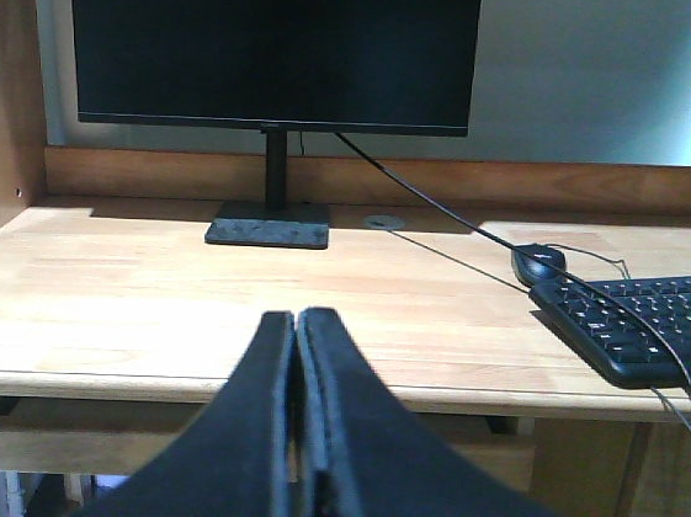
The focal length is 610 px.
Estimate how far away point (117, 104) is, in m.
0.85
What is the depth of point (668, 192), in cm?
103.7
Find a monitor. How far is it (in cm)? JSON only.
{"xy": [274, 32], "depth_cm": 83.2}
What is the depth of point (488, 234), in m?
0.88
